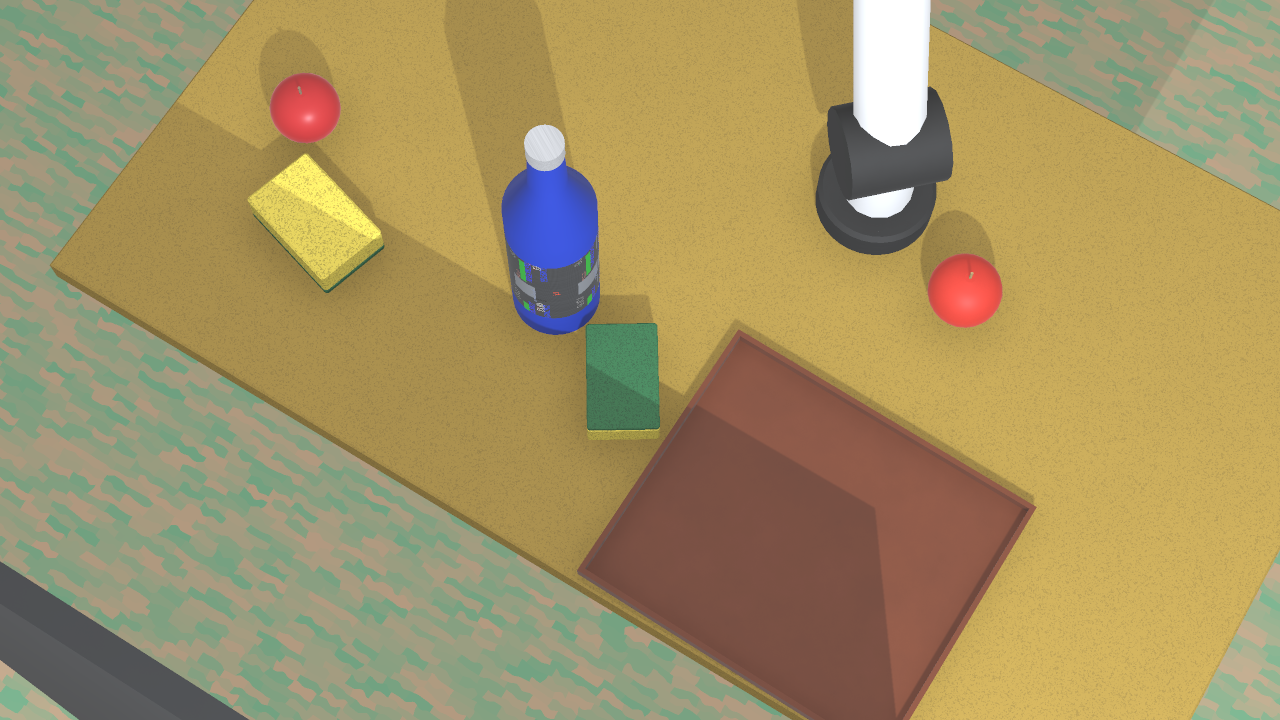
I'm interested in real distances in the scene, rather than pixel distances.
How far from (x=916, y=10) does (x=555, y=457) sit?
18.96 inches

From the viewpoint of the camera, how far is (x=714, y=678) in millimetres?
2647

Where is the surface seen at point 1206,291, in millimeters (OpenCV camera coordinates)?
(495, -60, 1858)

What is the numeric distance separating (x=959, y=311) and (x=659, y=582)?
1.122 ft

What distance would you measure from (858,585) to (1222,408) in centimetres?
35.4

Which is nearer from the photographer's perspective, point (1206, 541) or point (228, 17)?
point (1206, 541)

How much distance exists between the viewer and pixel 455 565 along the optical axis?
2694 millimetres

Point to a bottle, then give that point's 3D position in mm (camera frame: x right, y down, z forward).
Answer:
[552,238], at (-68, -95, 1655)

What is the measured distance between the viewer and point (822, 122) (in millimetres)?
1911

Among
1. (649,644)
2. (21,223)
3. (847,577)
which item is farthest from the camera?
(21,223)

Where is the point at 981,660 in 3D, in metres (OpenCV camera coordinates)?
(0.280, 0.247, 1.745)

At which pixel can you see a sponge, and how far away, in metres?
[316,222], 1.836 metres

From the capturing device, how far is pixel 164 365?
2783 mm

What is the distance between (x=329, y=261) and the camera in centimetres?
182.4

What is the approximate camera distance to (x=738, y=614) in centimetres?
175.3

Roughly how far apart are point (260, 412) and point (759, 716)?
2.470 ft

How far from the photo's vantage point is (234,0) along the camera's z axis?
2.968 metres

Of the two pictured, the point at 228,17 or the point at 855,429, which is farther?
the point at 228,17

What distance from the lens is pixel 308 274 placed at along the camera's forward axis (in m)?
1.854
